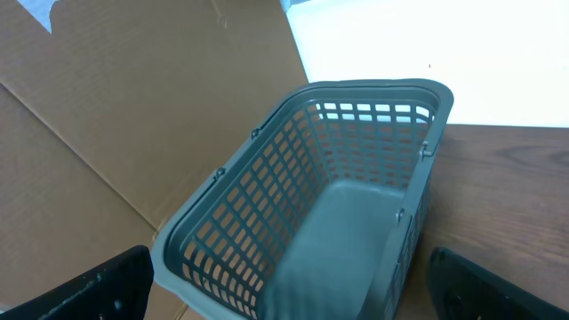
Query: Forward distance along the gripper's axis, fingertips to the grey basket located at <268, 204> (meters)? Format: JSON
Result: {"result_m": 0.377}
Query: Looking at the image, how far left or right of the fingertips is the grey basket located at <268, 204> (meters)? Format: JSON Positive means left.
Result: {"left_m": 0.034}
